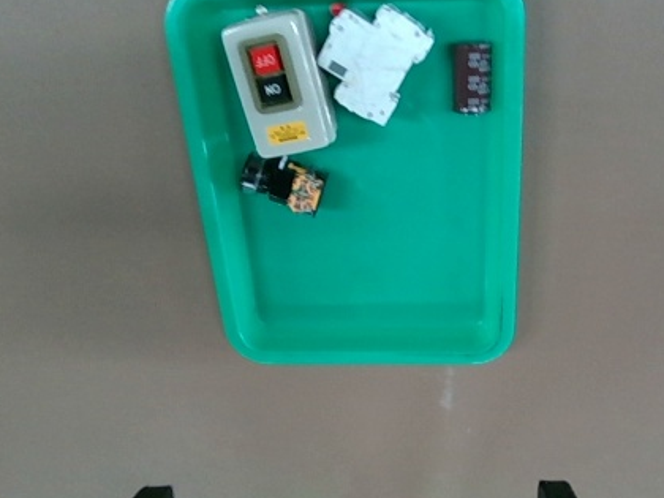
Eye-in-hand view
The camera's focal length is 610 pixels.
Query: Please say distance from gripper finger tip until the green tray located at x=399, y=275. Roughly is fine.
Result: 16 in
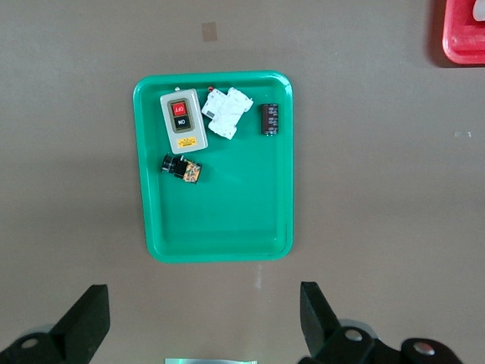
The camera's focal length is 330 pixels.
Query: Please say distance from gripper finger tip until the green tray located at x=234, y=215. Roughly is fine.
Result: 17 in
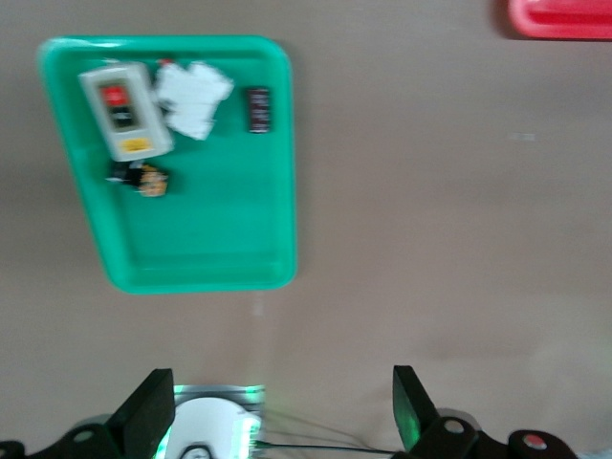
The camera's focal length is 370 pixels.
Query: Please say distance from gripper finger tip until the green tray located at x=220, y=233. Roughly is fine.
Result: 15 in
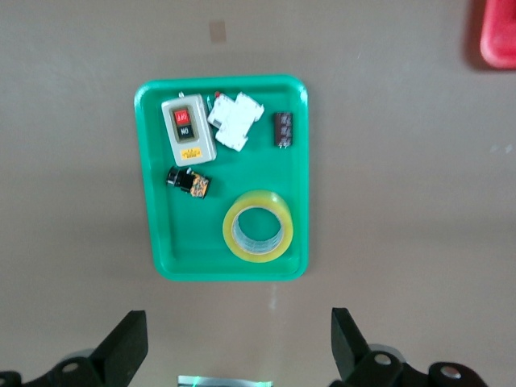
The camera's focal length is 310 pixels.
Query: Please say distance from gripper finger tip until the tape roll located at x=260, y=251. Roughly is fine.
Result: 14 in
